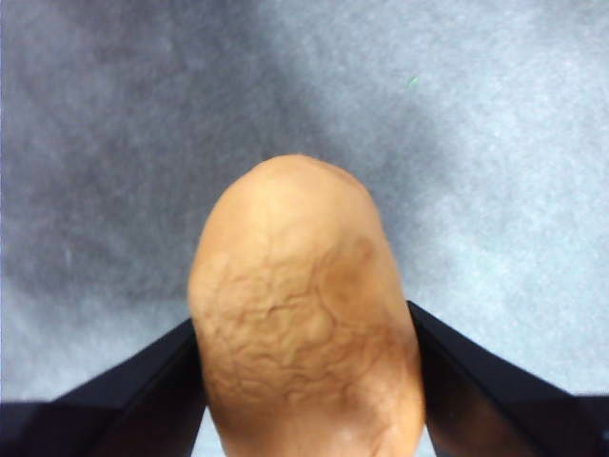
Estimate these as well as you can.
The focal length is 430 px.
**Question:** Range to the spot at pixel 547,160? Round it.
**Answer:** About 0.15 m.

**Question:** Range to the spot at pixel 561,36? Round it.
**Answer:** About 0.15 m.

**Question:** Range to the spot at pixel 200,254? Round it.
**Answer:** About 0.09 m.

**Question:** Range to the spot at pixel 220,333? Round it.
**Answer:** About 0.09 m.

